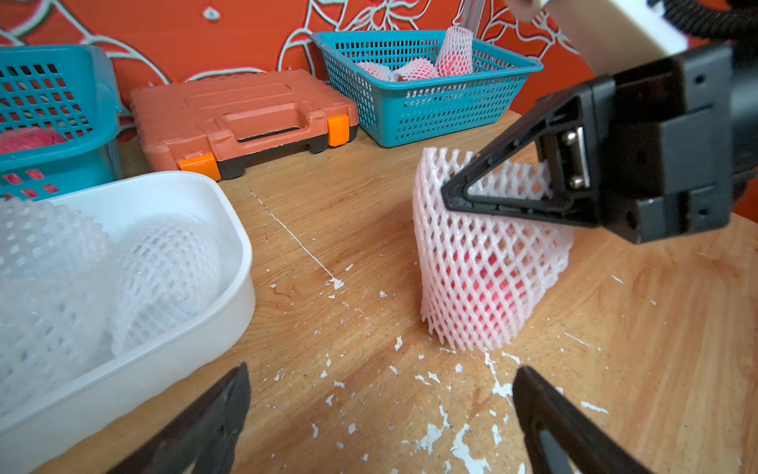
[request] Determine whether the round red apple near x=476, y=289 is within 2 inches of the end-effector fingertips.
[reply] No.
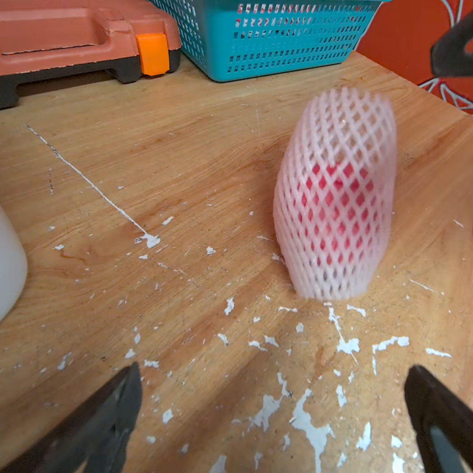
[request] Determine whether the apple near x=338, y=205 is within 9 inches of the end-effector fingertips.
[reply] Yes.
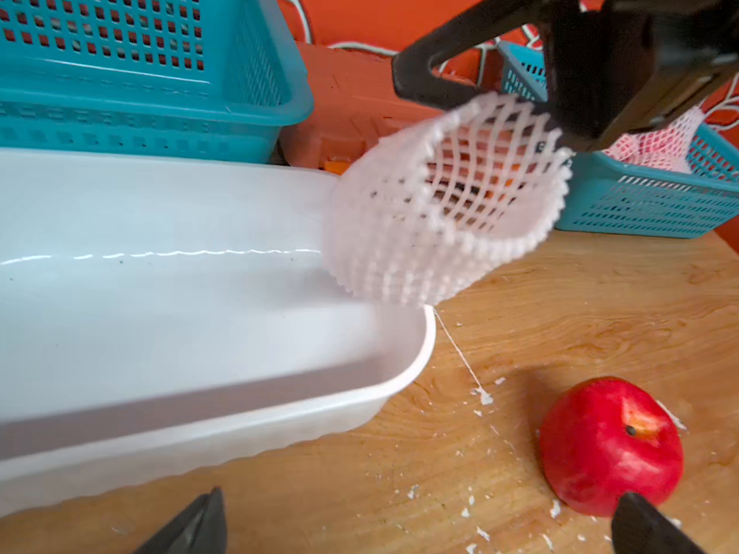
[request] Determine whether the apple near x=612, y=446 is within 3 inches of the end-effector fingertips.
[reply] No.
